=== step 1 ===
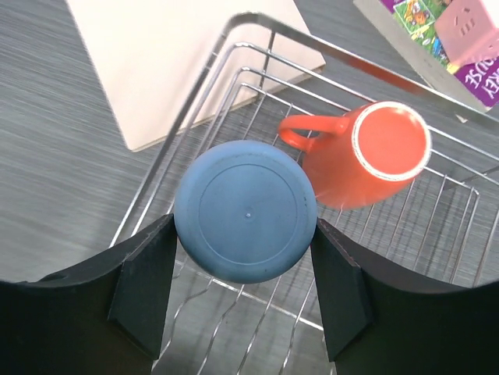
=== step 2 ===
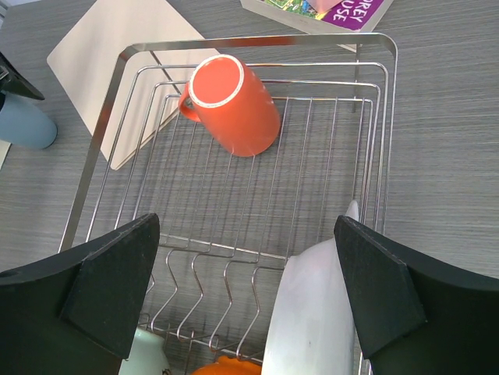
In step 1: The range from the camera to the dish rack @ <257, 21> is 24cm.
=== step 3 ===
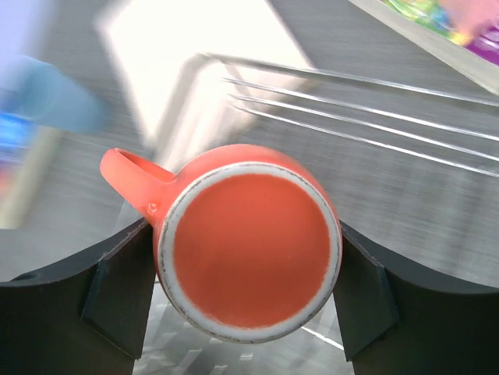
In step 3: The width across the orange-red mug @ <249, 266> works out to 6cm.
